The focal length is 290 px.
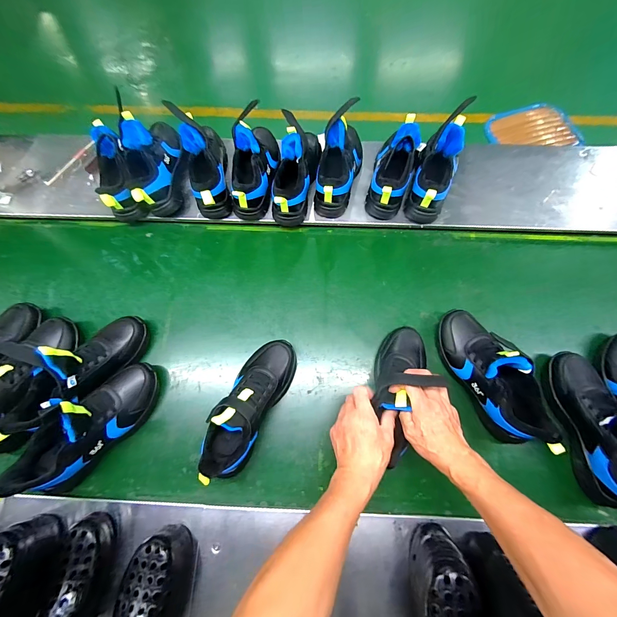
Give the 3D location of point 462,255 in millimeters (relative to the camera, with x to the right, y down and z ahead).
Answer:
(341, -117, 653)

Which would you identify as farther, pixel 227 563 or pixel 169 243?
pixel 169 243

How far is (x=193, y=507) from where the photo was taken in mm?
515

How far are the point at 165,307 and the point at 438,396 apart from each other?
0.562m

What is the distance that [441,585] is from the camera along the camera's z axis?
375 millimetres

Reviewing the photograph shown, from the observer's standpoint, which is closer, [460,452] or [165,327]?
[460,452]

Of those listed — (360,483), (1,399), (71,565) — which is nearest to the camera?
(360,483)

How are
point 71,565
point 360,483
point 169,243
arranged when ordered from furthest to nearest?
1. point 169,243
2. point 71,565
3. point 360,483

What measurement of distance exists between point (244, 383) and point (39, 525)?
14.95 inches

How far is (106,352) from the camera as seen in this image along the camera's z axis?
54.6cm

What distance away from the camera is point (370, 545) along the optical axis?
1.616ft

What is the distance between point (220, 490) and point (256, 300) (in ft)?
1.201

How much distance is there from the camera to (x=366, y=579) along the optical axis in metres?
0.480

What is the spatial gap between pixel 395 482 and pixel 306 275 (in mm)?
447

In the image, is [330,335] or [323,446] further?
[330,335]

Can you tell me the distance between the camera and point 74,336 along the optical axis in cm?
59.9

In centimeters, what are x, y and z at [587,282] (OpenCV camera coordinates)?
(62.3, -5.8, 65.6)

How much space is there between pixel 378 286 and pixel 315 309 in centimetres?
15.3

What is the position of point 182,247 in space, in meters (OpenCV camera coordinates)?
(-0.291, -0.141, 0.679)

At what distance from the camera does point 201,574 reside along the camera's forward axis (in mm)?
498

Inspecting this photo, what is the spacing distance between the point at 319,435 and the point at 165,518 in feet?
0.976

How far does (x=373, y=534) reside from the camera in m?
0.497

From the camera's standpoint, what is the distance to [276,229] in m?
0.698
